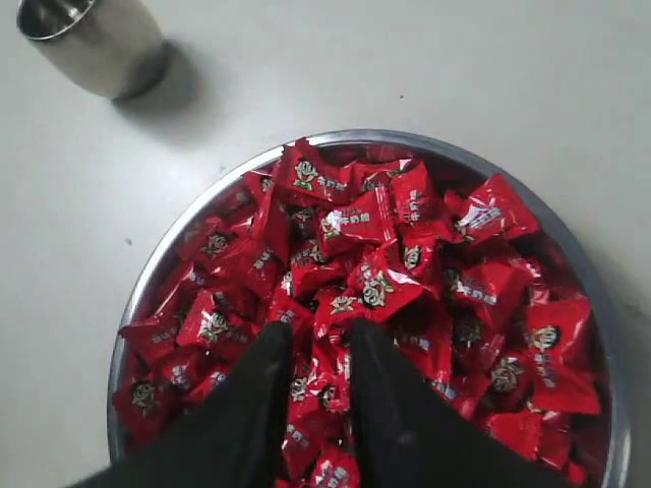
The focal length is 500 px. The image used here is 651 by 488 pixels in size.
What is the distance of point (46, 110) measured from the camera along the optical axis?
1.313 feet

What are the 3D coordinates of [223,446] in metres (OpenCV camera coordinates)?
(-0.013, 0.030, 0.067)

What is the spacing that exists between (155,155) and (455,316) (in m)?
0.232

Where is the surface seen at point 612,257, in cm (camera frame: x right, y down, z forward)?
(13.2, 1.6, 23.2)

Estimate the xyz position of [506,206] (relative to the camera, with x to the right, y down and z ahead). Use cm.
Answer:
(7.8, -0.7, 21.5)

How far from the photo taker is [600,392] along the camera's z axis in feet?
0.610

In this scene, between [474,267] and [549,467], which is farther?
[474,267]

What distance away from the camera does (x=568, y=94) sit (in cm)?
26.8

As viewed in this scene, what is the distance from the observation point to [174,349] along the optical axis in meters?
0.252

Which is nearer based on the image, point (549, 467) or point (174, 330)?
point (549, 467)

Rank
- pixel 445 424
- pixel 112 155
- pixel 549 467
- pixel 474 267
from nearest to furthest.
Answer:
pixel 445 424 → pixel 549 467 → pixel 474 267 → pixel 112 155

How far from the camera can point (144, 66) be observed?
0.347m

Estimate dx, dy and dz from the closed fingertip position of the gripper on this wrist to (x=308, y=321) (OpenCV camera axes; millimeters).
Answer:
(-7, 16, 120)

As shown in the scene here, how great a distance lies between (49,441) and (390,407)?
29.4cm

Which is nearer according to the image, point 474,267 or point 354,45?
point 474,267

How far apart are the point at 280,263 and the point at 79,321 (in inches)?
5.90

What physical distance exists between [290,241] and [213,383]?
0.078 m

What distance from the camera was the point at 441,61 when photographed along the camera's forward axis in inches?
11.82

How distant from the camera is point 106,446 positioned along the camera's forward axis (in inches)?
11.15

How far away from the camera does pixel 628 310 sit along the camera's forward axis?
22.2 cm

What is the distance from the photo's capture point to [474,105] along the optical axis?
28.3 cm

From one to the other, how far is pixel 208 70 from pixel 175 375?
0.216 m

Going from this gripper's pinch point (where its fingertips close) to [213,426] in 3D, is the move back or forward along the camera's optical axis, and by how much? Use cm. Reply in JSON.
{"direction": "back", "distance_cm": 4.7}

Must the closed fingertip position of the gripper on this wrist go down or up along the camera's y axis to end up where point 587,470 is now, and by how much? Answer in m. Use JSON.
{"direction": "down", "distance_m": 0.059}

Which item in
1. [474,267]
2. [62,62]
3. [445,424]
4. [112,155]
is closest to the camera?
[445,424]

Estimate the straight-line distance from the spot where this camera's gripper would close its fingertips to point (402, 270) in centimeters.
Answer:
9.6

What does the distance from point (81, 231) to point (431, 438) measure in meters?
0.329
